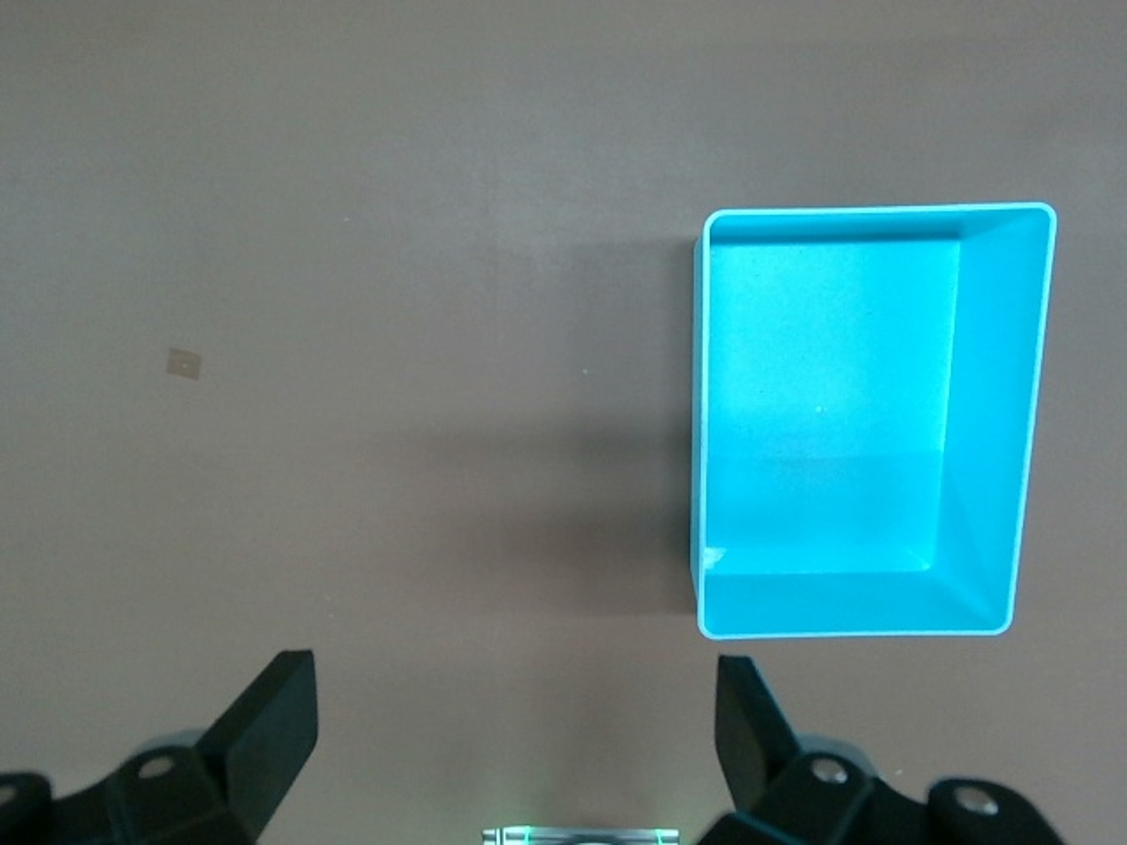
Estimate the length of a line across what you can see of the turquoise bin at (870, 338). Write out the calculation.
True span ≈ 24.3 cm
Edge pixels: (694, 420), (1032, 420)
Apparent span = 1032 − 694 = 338 px
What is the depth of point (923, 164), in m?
0.546
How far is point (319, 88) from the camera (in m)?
0.548
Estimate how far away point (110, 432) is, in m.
0.608
